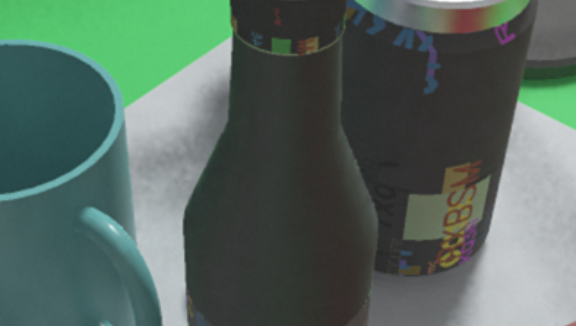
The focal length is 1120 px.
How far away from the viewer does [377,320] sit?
493mm

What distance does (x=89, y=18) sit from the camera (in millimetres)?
650

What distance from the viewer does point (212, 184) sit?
323 millimetres

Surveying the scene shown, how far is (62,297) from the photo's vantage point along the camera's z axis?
425 millimetres

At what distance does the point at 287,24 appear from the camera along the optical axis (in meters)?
0.28

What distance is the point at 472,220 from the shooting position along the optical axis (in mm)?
492
